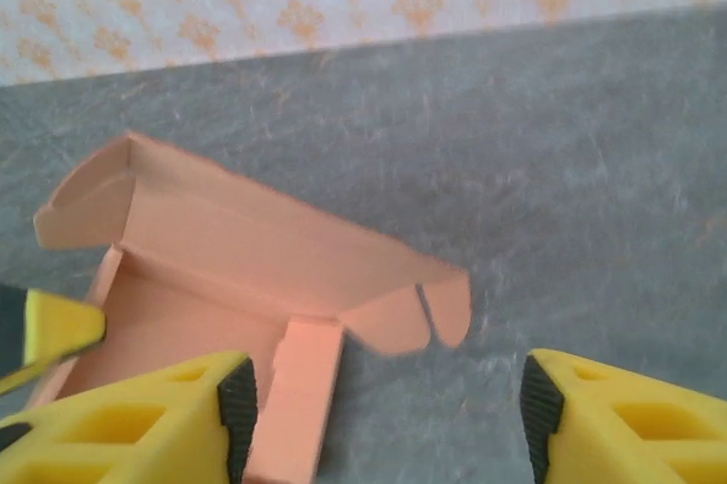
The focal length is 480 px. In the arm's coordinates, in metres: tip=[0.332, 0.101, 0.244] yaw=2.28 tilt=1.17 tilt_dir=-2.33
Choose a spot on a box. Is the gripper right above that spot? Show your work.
Box: pixel (223, 256)
Where the gripper would land: below the image
Error right in the image ≈ -0.127 m
Error up in the image ≈ 0.119 m
Image right, in the arm's axes = (cos(yaw), sin(yaw)) = (cos(2.28), sin(2.28)) = (-0.651, 0.759)
Image up, in the arm's axes = (-sin(yaw), cos(yaw)) = (-0.759, -0.651)
Move = error right × image right + error up × image up = -0.127 × (-0.651, 0.759) + 0.119 × (-0.759, -0.651) = (-0.008, -0.174) m
Target = tip + move = (0.332, 0.101) + (-0.008, -0.174) = (0.324, -0.073) m
Length of the move = √((-0.008)² + (-0.174)²) = 0.174 m
Lined up (within 0.02 m)? 0.174 ≥ 0.02, so no
